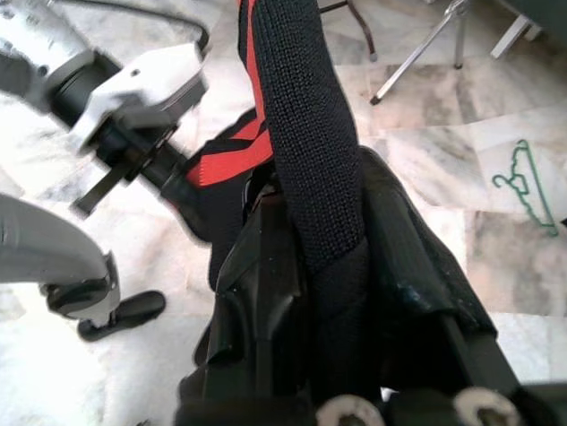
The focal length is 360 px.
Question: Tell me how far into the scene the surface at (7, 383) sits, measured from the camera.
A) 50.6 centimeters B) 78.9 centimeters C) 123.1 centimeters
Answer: B

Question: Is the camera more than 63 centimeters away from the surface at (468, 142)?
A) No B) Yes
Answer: B

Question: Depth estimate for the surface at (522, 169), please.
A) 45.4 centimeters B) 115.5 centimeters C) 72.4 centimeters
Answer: B

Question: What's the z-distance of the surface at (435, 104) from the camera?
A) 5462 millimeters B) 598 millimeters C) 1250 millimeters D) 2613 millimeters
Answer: C

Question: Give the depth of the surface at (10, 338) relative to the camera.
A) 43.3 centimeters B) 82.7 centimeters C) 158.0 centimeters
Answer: B

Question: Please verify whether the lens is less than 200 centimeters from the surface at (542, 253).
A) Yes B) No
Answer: A

